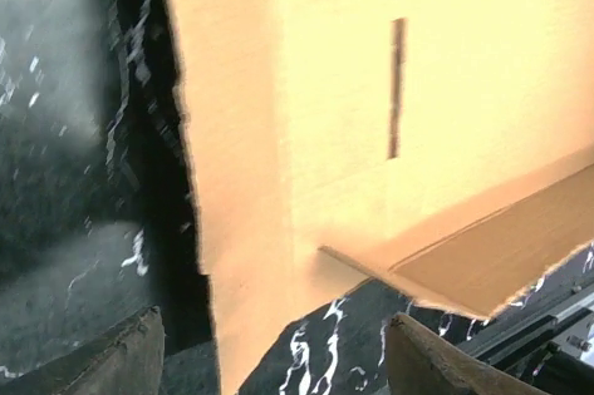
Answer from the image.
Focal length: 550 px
Which way should the camera pan to push the cardboard @ 451,104 further from the centre of the view, left or right? left
If this image were split down the middle into two tiles, which tile would hold the slit @ 398,23, right or left? right
Should someone who says the slit @ 398,23 appears right of the gripper in the wrist camera view be corrected? no
